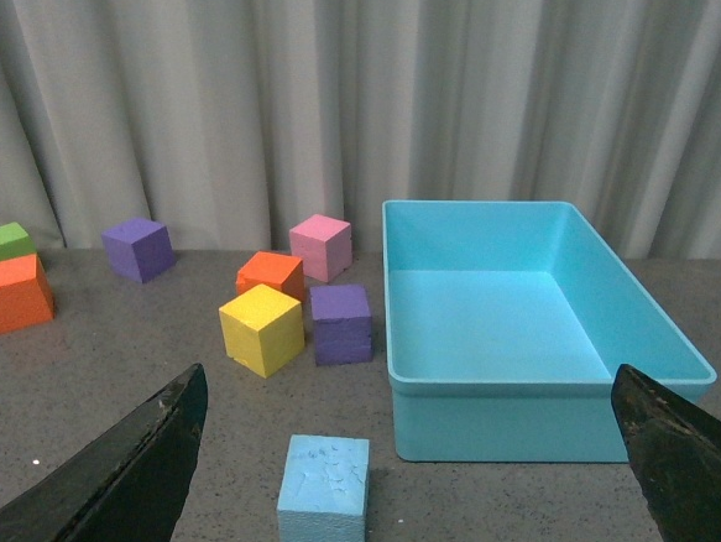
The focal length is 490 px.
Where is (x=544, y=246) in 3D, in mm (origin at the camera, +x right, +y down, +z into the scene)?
(244, -32, 651)

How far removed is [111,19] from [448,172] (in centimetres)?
48.0

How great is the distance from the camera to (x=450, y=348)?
533 millimetres

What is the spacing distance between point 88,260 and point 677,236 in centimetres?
87.3

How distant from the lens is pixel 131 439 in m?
0.075

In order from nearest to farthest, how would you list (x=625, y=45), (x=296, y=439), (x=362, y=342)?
(x=296, y=439)
(x=362, y=342)
(x=625, y=45)

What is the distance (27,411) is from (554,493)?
47.2 centimetres

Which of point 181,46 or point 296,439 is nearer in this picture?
point 296,439

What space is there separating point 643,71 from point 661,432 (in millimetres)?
694

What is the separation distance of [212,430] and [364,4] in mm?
519

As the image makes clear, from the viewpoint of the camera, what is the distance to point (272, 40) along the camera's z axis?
0.617 meters

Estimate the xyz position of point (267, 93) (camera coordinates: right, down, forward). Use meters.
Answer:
(-0.124, -0.238, 0.656)

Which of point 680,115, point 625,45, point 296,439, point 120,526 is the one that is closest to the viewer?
point 120,526

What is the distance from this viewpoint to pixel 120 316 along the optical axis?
0.589 m

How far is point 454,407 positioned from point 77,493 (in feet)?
1.070

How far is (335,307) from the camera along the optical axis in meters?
0.496

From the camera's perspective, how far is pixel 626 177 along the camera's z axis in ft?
2.321

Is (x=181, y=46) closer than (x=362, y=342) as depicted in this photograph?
No

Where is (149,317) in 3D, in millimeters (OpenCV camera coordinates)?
(-253, 55, 586)

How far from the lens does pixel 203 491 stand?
1.271ft

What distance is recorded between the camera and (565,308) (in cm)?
59.2

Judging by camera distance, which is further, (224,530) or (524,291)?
(524,291)

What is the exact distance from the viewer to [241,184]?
68.3 cm
